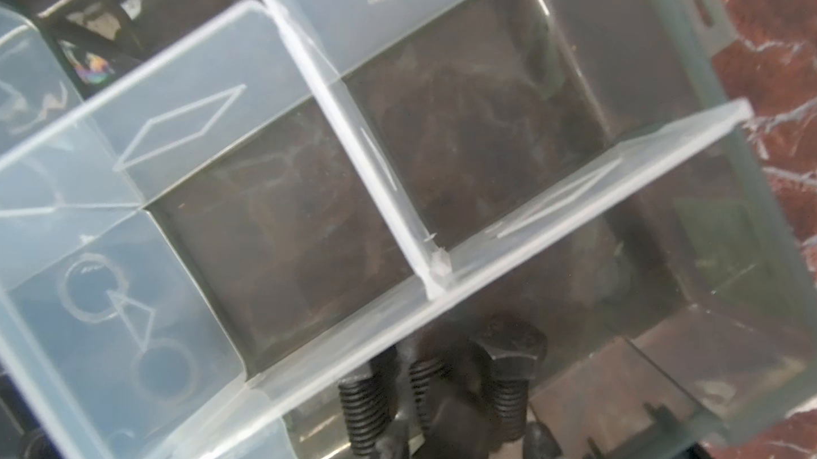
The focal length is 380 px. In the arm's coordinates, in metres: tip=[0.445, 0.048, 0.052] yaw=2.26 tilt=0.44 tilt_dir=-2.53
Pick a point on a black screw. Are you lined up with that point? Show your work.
Black screw: pixel (364, 396)
Going straight down, the gripper lands at: (455, 414)
Offset right in the picture ≈ -0.027 m
Offset up in the picture ≈ 0.002 m
Picture right, in the arm's axes = (cos(yaw), sin(yaw)) = (cos(2.26), sin(2.26)) = (-0.636, 0.772)
Picture up, in the arm's axes = (-sin(yaw), cos(yaw)) = (-0.772, -0.636)
Move = offset right · picture right + offset up · picture up = -0.027 · (-0.636, 0.772) + 0.002 · (-0.772, -0.636) = (0.016, -0.022) m
Goal = tip + move = (0.445, 0.048) + (0.016, -0.022) = (0.461, 0.026) m
Distance to move = √(0.016² + (-0.022)²) = 0.027 m
Lined up (within 0.02 m)? 0.027 ≥ 0.02, so no
